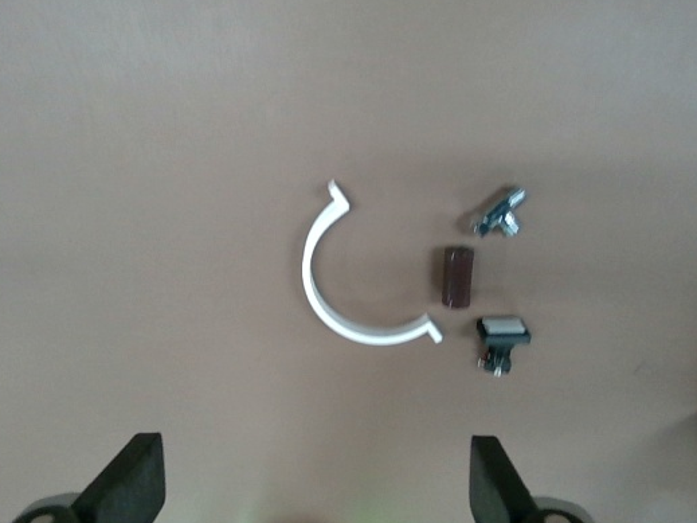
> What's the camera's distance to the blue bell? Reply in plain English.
The camera can't see the blue bell from here.
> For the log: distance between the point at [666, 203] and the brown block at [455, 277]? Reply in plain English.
Around 234 millimetres.
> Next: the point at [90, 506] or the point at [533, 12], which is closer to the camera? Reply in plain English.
the point at [90, 506]
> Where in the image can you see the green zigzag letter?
I can't answer that: there isn't a green zigzag letter in the photo.
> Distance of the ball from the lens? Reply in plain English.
I don't see the ball anywhere in the frame.
